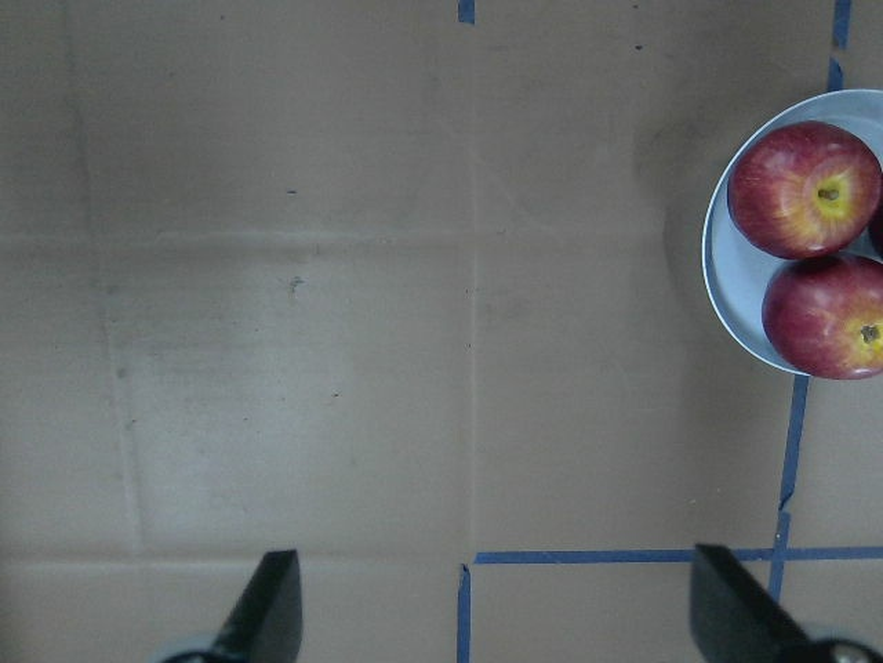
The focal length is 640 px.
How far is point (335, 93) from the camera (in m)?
0.407
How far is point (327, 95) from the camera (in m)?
0.408
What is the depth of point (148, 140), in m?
0.413
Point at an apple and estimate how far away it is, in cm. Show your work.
Position in the image: (805, 189)
Edge pixels: (758, 142), (853, 238)
Apparent size = sqrt((853 - 758)^2 + (238 - 142)^2) = 135 px
Physical size ≈ 7.6 cm
Distance = focal length * physical size / apparent size = 640 * 7.6 / 135 = 36.0 cm
